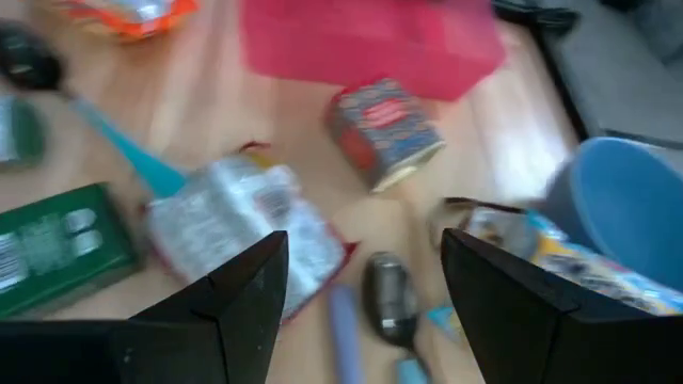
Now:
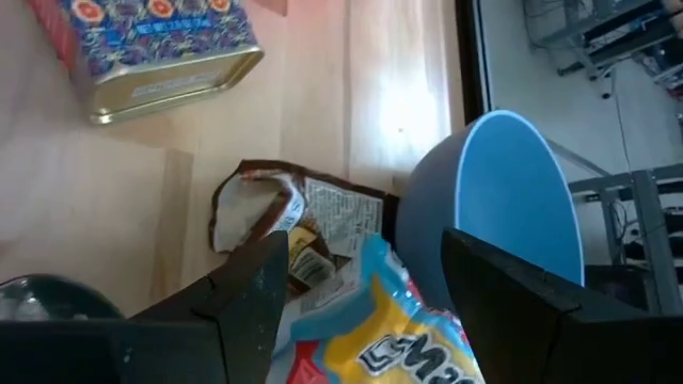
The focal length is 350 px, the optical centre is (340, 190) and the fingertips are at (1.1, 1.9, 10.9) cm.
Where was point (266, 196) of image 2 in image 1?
[462, 212]
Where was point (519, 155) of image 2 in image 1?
[631, 166]
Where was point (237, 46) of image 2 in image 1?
[434, 143]
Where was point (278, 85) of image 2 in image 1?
[444, 159]
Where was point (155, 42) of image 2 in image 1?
[403, 150]
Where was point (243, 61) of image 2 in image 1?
[432, 150]
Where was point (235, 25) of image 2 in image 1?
[430, 133]
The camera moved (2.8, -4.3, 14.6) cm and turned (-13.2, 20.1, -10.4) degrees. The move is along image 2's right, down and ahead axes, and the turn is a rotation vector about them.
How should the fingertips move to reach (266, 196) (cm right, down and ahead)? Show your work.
In image 1: (462, 212)
Lens distortion: small
Without the rotation = (462, 212) rotated by (13.2, -20.1, 10.4) degrees = (337, 141)
Parallax in x = 337 − 266 = 71 px
Pixels from centre = 337 − 340 = -3 px
Depth = (focal length × move right − pixels from centre × move ahead) ÷ parallax = (350 × 2.8 − (-3) × 14.6) ÷ 71 = (980 − (-43.8)) ÷ 71 = 1023.8 ÷ 71 = 14.4 cm
Right of the camera = (x − centre x) × depth ÷ focal length = (266 − 340) × 14.4 ÷ 350 = -3.0 cm
Down from the camera = (y − centre y) × depth ÷ focal length = (196 − 190) × 14.4 ÷ 350 = 0.2 cm
Offset = (right, down, depth) − fingertips = (-3.0, 0.2, 14.4) − (1.1, 1.9, 10.9) = (-4.1, -1.7, 3.5) cm
If I closed now, would that point be between the fingertips? no
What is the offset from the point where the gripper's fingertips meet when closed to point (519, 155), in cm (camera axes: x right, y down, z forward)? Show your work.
In image 1: (631, 166)
Lens distortion: small
Without the rotation = (631, 166) rotated by (13.2, -20.1, 10.4) degrees = (476, 130)
Parallax in x = 476 − 519 = -43 px
Pixels from centre = 476 − 340 = 136 px
Depth = (focal length × move right − pixels from centre × move ahead) ÷ parallax = (350 × 2.8 − 136 × 14.6) ÷ (-43) = (980 − 1985.6) ÷ (-43) = -1005.6 ÷ (-43) = 23.4 cm
Right of the camera = (x − centre x) × depth ÷ focal length = (519 − 340) × 23.4 ÷ 350 = 12.0 cm
Down from the camera = (y − centre y) × depth ÷ focal length = (155 − 190) × 23.4 ÷ 350 = -2.3 cm
Offset = (right, down, depth) − fingertips = (12.0, -2.3, 23.4) − (1.1, 1.9, 10.9) = (10.9, -4.2, 12.5) cm
If I closed now, would that point be between the fingertips? no
